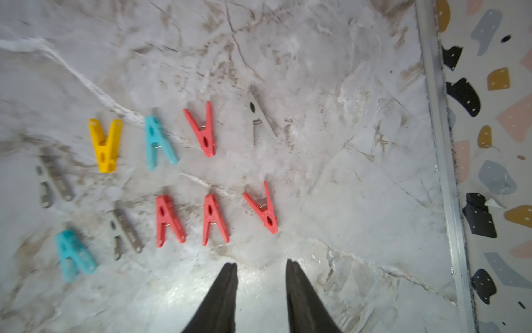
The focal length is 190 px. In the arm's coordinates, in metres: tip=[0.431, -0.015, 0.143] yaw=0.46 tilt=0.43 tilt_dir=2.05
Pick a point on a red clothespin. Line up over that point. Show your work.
Red clothespin: pixel (204, 134)
Spot straight below the gripper: (264, 210)
Offset right in the picture: about -0.066 m
Offset up in the picture: about 0.078 m
Picture right, in the arm's axes = (cos(yaw), sin(yaw)) = (cos(0.46), sin(0.46)) = (0.896, 0.444)
Picture up, in the arm's axes = (-sin(yaw), cos(yaw)) = (-0.444, 0.896)
Move = offset right * picture right + offset up * picture up = -0.066 * (0.896, 0.444) + 0.078 * (-0.444, 0.896) = (-0.094, 0.041) m
Goal = tip + move = (0.431, -0.015) + (-0.094, 0.041) = (0.337, 0.026) m
Length of the move = sqrt((-0.094)^2 + 0.041^2) = 0.103 m
Lined up to begin with (within 0.02 m)? 0.103 >= 0.02, so no
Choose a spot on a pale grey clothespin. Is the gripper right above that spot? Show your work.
Pale grey clothespin: pixel (257, 118)
Spot straight below the gripper: (264, 210)
Offset right in the picture: about -0.008 m
Offset up in the picture: about 0.094 m
Picture right, in the arm's axes = (cos(yaw), sin(yaw)) = (cos(0.46), sin(0.46)) = (0.896, 0.444)
Picture up, in the arm's axes = (-sin(yaw), cos(yaw)) = (-0.444, 0.896)
Move = offset right * picture right + offset up * picture up = -0.008 * (0.896, 0.444) + 0.094 * (-0.444, 0.896) = (-0.049, 0.081) m
Goal = tip + move = (0.431, -0.015) + (-0.049, 0.081) = (0.382, 0.066) m
Length of the move = sqrt((-0.049)^2 + 0.081^2) = 0.095 m
Lined up (within 0.02 m)? 0.095 >= 0.02, so no
